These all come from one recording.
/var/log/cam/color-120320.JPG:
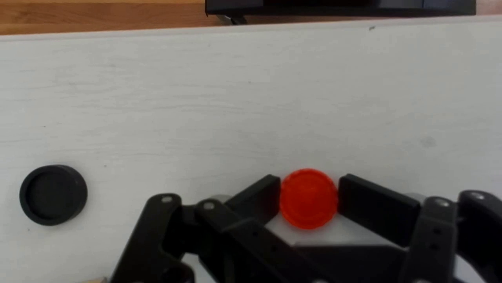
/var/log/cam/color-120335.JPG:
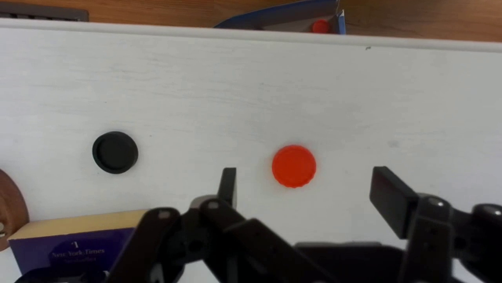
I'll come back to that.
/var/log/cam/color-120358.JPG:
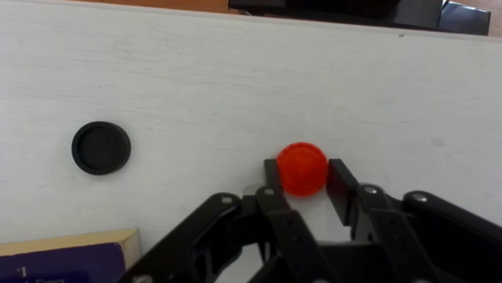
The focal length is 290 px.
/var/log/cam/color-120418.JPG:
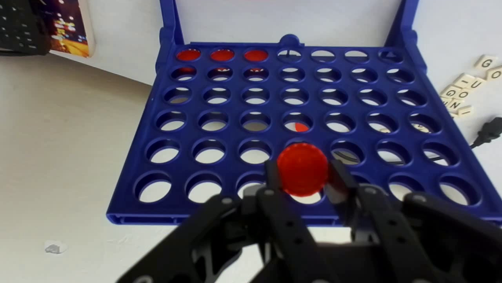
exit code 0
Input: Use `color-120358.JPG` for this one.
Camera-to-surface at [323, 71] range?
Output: about 17.7 cm
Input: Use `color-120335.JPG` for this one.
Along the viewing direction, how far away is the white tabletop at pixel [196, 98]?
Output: about 20.5 cm
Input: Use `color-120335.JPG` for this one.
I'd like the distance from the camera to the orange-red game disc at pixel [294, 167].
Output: about 20.9 cm
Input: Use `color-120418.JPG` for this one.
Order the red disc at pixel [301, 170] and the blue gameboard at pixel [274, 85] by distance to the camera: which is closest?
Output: the red disc
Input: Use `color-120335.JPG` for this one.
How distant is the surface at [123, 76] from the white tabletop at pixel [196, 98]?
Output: about 5.3 cm
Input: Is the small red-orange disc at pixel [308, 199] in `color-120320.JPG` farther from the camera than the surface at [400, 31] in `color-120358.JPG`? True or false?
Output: false
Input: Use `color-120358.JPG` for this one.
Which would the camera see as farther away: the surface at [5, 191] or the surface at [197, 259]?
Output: the surface at [5, 191]
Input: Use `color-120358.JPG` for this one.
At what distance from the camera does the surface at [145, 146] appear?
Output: about 17.4 cm
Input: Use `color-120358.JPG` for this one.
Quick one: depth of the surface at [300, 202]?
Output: about 17.5 cm
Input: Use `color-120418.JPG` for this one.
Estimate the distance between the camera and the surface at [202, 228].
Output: about 10.0 cm
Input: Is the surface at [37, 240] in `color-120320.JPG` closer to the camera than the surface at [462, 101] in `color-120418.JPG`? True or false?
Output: true
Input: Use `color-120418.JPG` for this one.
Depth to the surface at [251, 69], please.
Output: about 28.5 cm
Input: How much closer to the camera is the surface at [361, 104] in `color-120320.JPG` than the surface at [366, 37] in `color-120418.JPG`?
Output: 19.3 cm
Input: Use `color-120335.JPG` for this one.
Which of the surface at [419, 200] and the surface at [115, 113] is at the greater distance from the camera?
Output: the surface at [115, 113]
